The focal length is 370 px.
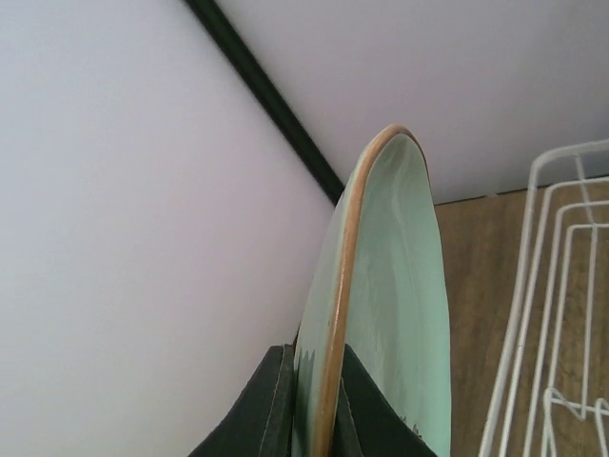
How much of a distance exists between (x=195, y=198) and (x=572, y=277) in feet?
1.459

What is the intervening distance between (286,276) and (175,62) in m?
0.342

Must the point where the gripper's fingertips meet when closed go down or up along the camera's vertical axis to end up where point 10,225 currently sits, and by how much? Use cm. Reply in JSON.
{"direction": "up", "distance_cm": 4.1}

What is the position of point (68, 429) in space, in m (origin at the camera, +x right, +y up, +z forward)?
(-0.224, -0.185, 0.344)

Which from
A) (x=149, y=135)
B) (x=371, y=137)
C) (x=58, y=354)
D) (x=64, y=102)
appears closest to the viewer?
(x=58, y=354)

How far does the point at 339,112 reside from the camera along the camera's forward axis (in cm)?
59.0

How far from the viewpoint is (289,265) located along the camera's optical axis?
23.65 inches

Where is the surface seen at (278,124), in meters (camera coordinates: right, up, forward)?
(-0.050, 0.177, 0.614)

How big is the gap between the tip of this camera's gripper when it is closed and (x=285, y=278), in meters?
0.497

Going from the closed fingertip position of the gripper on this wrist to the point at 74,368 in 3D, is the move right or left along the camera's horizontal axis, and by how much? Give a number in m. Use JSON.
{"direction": "left", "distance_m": 0.225}

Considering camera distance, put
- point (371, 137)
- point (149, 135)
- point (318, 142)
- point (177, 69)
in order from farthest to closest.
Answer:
point (318, 142) > point (371, 137) > point (177, 69) > point (149, 135)

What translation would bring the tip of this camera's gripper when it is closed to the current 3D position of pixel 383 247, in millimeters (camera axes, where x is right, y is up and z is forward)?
(33, 28, 71)

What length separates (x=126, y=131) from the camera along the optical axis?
1.389ft

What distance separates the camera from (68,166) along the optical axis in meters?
0.373

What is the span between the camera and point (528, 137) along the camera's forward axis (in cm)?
50.3

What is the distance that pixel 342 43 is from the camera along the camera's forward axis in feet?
1.656

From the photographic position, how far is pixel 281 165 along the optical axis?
61.6cm

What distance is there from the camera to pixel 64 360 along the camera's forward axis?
34.9 cm

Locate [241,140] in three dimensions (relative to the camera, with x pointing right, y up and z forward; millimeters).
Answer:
(-100, 136, 556)

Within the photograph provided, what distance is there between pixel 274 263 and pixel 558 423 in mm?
389

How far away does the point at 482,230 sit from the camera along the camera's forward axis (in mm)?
497

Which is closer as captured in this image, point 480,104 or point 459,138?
point 480,104

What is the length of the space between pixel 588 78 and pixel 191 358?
0.571 meters

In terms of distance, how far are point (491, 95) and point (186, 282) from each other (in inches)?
18.00

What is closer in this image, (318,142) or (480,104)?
(480,104)

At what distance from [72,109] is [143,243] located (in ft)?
0.511

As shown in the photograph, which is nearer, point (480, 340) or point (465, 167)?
point (480, 340)
